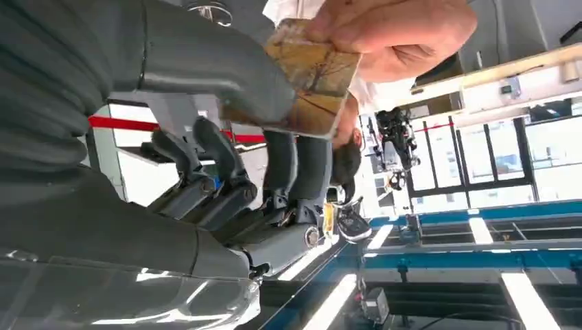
### Hey, which is nearer the camera, pixel (358, 229) or pixel (348, 302)?
Pixel (358, 229)

### So how far is pixel (348, 302) from pixel (381, 144) in meters?
2.36 meters

### Pixel (355, 229) is how far from the camera in meters?
2.08 meters

### Work out how far pixel (167, 112) is from the camera's viewpoint. [meters]
1.42 meters

### How far is pixel (530, 97) to pixel (167, 112) in meters?
2.67 meters

### depth from camera for pixel (381, 144)
[meters]
4.51 meters

### At what distance from the camera does pixel (530, 97) appear in meters?
2.33 meters

